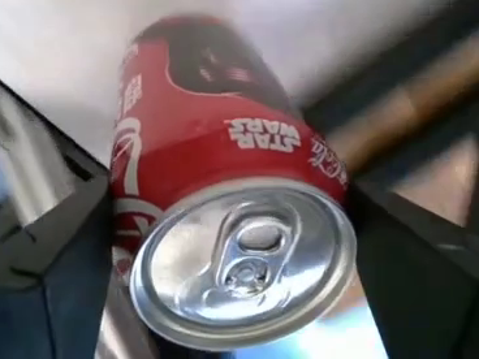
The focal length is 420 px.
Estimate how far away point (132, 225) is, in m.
0.087
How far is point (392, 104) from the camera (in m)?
0.212
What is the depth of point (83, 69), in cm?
19.9
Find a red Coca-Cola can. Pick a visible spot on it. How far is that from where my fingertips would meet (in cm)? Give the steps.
Where the fingertips would meet: pixel (239, 196), depth ≈ 10.9 cm
Red Coca-Cola can: pixel (214, 151), depth ≈ 8.4 cm
Ahead = object depth - fingertip depth = 8.4 - 10.9 = -2.5 cm
Right of the fingertips ≈ -0.7 cm
Down from the fingertips ≈ -1.3 cm
Total distance = √(ahead² + right² + down²) = √((-2.5)² + (-0.7)² + (-1.3)²) = 2.9 cm
